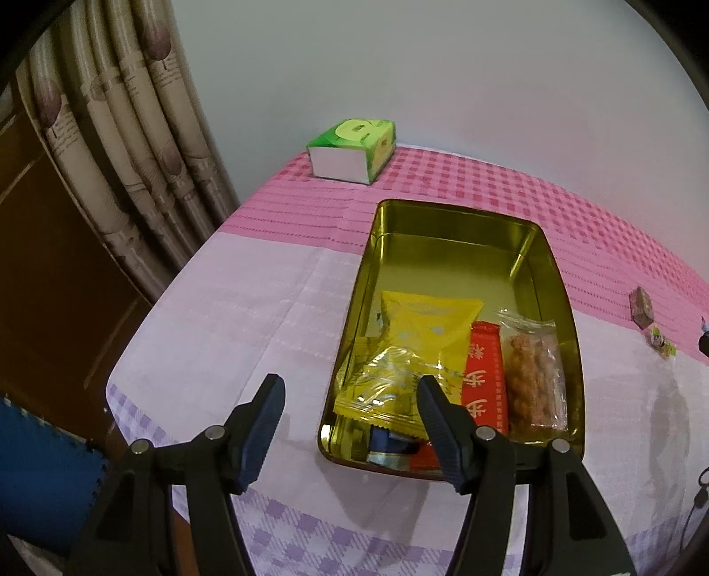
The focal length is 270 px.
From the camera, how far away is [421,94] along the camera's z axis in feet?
1.148

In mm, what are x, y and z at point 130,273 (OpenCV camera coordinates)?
(-574, -83, 542)

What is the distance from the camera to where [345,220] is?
1.042 ft

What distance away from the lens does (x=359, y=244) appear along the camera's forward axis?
0.955 feet

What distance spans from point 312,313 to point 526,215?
31.4 cm

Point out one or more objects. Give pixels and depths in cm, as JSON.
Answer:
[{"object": "yellow bag", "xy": [411, 354], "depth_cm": 14.7}]

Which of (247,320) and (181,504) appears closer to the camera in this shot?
(181,504)

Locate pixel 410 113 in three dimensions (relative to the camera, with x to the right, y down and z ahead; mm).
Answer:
(108, -339, 389)

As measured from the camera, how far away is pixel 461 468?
62 millimetres

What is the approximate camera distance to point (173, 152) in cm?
51.8

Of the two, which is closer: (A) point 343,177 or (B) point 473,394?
(B) point 473,394

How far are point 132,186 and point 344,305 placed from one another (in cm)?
61.8

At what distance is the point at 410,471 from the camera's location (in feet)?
0.416

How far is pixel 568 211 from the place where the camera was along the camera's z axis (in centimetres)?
31.1

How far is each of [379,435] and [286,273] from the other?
190 mm

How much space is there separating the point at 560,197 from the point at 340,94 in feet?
1.444

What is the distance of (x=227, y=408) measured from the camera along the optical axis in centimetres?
19.9

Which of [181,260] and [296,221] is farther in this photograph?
[181,260]
